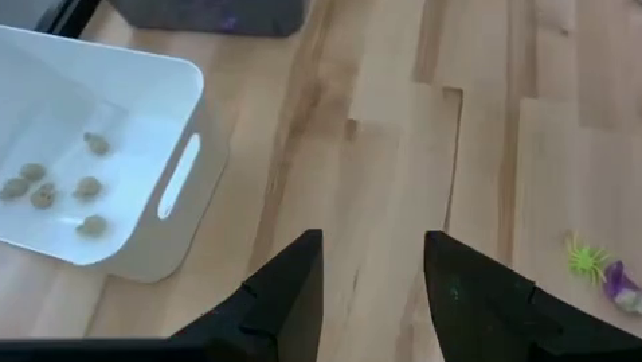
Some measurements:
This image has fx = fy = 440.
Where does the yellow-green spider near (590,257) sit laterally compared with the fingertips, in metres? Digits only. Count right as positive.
0.156
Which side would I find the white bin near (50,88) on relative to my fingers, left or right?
left
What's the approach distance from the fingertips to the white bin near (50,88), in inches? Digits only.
9.9
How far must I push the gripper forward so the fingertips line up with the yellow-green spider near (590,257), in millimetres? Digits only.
151
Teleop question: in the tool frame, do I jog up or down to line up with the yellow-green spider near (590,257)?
down
